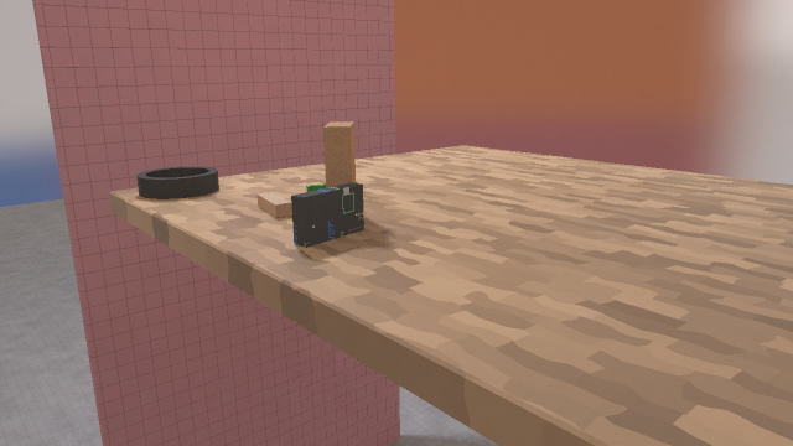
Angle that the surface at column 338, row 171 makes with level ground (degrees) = 90
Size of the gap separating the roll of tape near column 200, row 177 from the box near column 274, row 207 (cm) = 10.4
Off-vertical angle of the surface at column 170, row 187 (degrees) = 0
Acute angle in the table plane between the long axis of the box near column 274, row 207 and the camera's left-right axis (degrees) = 61
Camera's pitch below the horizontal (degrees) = 15
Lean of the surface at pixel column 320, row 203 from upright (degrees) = 0
